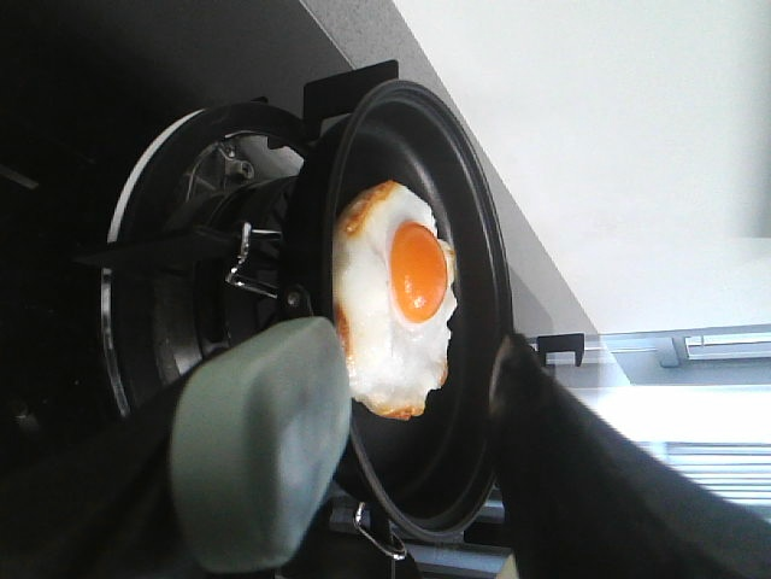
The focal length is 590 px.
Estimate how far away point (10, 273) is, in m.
0.17
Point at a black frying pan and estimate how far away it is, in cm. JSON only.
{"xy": [424, 467], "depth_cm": 24.7}
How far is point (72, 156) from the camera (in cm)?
19.3
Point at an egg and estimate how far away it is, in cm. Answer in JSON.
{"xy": [392, 264], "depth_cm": 22.8}
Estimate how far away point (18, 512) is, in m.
0.06
